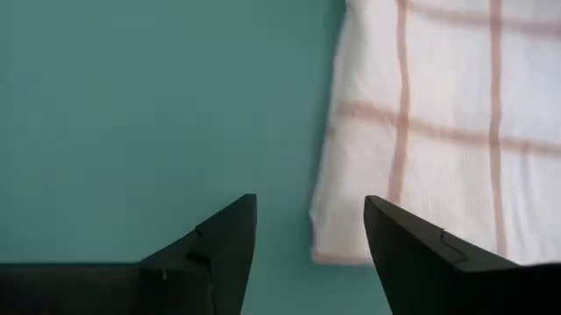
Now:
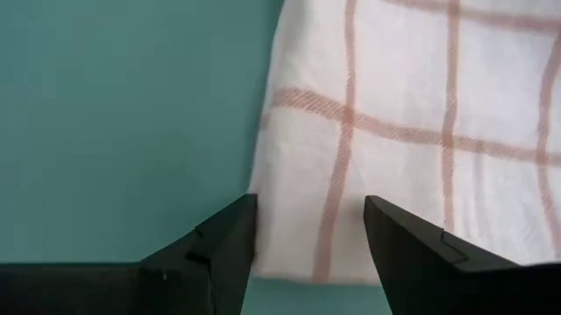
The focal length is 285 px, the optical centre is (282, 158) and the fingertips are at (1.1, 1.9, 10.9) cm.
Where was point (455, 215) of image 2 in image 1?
[505, 211]
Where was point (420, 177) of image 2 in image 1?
[470, 175]
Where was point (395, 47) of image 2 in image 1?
[441, 57]
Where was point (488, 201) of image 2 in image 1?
[537, 198]
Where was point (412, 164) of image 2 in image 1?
[462, 163]
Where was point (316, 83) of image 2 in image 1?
[373, 93]
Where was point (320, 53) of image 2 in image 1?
[376, 69]
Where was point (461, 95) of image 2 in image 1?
[505, 100]
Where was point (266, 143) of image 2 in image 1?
[330, 149]
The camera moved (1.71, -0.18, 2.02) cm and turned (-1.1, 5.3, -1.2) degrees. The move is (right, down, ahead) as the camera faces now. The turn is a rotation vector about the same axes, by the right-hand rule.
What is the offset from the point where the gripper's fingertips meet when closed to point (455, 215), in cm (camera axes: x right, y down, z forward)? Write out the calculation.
In image 1: (505, 211)
Lens distortion: small, but the shift is too small to rely on once the turn is undone
Estimated depth ≈ 13.1 cm
Right of the camera = (x - centre x) * depth / focal length = (455 - 282) * 13.1 / 285 = 8.0 cm
Down from the camera = (y - centre y) * depth / focal length = (215 - 158) * 13.1 / 285 = 2.6 cm
Offset = (right, down, depth) - fingertips = (8.0, 2.6, 13.1) - (1.1, 1.9, 10.9) = (6.9, 0.7, 2.2) cm
If I closed now, would that point be between the fingertips? no
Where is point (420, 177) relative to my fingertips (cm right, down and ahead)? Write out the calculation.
In image 1: (470, 175)
Lens distortion: small, but the shift is too small to rely on once the turn is undone
Estimated depth ≈ 12.9 cm
Right of the camera = (x - centre x) * depth / focal length = (420 - 282) * 12.9 / 285 = 6.2 cm
Down from the camera = (y - centre y) * depth / focal length = (177 - 158) * 12.9 / 285 = 0.9 cm
Offset = (right, down, depth) - fingertips = (6.2, 0.9, 12.9) - (1.1, 1.9, 10.9) = (5.1, -1.0, 2.0) cm
If I closed now, would that point be between the fingertips? no
